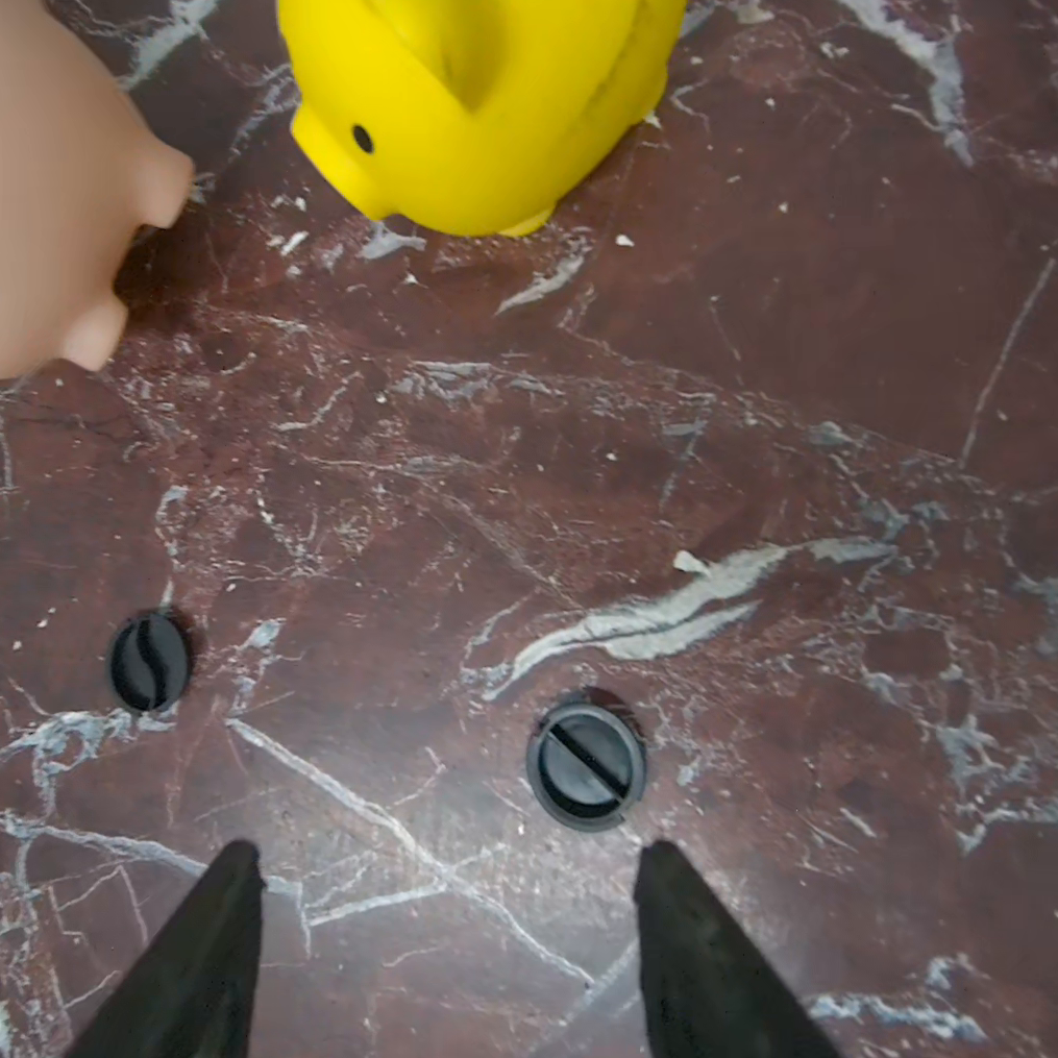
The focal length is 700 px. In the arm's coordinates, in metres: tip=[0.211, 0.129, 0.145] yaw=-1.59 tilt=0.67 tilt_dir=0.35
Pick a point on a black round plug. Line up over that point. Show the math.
Black round plug: pixel (586, 764)
Spot straight below the gripper: (563, 720)
Gap right in the image ≈ 0.007 m
Gap up in the image ≈ -0.012 m
Image right, in the arm's axes = (cos(yaw), sin(yaw)) = (cos(-1.59), sin(-1.59)) = (-0.019, -1.000)
Image up, in the arm's axes = (-sin(yaw), cos(yaw)) = (1.000, -0.019)
Move = gap right · image right + gap up · image up = 0.007 · (-0.019, -1.000) + (-0.012) · (1.000, -0.019) = (-0.012, -0.007) m
Goal = tip + move = (0.211, 0.129) + (-0.012, -0.007) = (0.199, 0.122) m
Distance to move = √((-0.012)² + (-0.007)²) = 0.014 m
Already lined up (within 0.02 m)? 0.014 < 0.02, so yes
